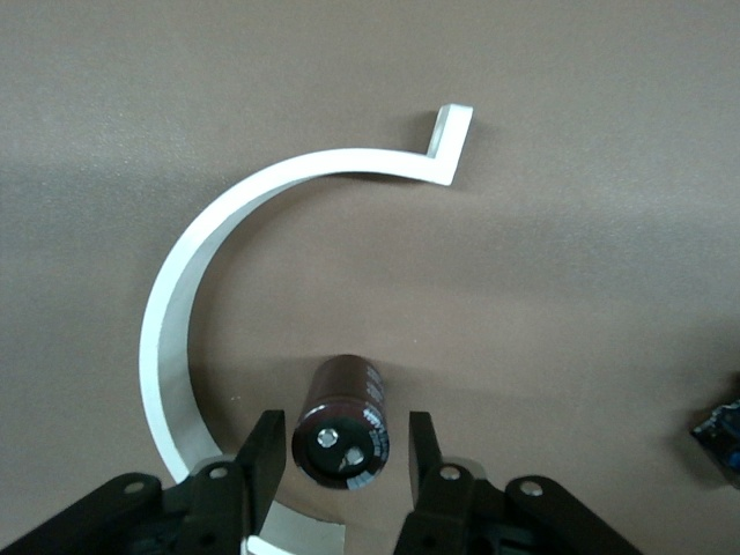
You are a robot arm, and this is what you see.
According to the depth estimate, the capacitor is 5.3 inches from the camera.
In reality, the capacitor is 1.1 inches wide.
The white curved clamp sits 5.7 inches from the camera.
